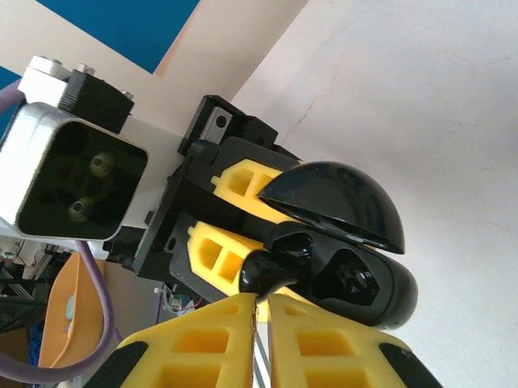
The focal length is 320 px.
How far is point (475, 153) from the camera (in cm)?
26.6
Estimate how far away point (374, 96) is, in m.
0.36
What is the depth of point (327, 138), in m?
0.39
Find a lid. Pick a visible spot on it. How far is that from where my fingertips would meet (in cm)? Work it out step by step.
Where the fingertips would meet: at (261, 307), depth ≈ 9.4 cm
Lid: at (329, 196), depth ≈ 9.0 cm
Ahead = object depth - fingertip depth = 9.0 - 9.4 = -0.4 cm
Right of the fingertips ≈ 1.9 cm
Down from the fingertips ≈ -3.3 cm
Straight-line distance = √(ahead² + right² + down²) = √((-0.4)² + 1.9² + (-3.3)²) = 3.8 cm
